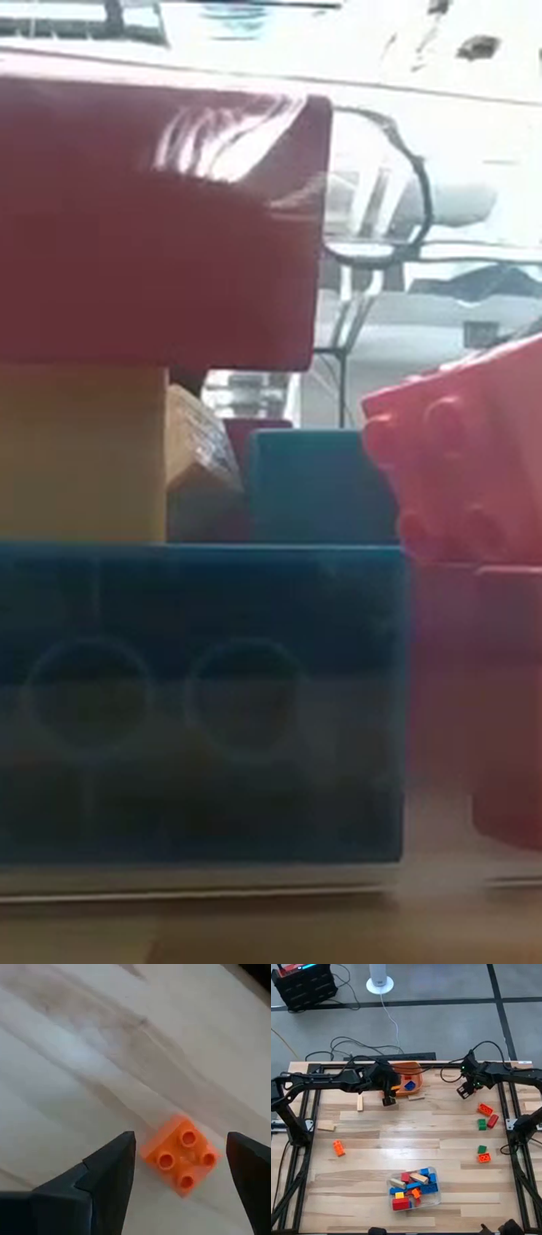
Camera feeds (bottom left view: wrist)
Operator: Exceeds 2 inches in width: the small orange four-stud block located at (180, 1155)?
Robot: Nope.
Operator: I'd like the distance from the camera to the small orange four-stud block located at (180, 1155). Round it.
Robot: 5 inches.
